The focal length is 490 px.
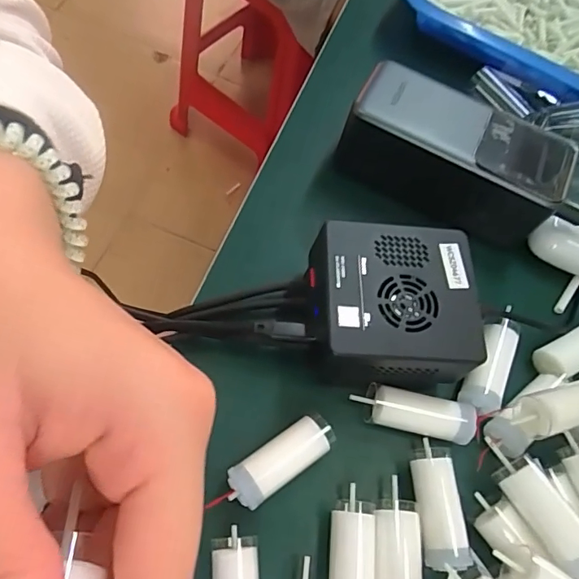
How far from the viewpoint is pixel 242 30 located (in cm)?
133.7

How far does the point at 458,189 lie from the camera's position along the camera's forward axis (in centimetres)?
29.4

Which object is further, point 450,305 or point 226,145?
point 226,145

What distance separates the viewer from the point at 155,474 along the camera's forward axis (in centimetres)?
9.4

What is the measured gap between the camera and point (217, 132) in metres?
1.163

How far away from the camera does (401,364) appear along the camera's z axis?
0.232 m

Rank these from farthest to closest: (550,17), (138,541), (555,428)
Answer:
(550,17)
(555,428)
(138,541)

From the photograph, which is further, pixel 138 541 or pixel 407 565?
pixel 407 565

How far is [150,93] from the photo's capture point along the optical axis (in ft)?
4.626

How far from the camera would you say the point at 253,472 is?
0.220 meters

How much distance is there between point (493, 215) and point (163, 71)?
1.281 meters

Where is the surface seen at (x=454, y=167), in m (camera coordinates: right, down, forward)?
(0.093, -0.068, 0.284)

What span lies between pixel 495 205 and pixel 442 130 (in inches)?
2.09

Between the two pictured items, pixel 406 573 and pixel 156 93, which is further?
pixel 156 93

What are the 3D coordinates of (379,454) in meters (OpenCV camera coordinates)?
(0.046, 0.084, 0.247)

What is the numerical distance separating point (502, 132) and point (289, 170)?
129 millimetres

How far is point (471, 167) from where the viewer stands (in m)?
0.282

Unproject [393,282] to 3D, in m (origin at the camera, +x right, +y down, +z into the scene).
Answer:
(0.051, -0.003, 0.240)

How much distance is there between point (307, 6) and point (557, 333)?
25.11 inches

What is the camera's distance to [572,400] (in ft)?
0.784

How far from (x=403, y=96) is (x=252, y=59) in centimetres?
123.3

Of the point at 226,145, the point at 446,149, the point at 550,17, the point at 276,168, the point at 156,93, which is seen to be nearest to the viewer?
the point at 446,149

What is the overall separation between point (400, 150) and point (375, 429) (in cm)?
15.9
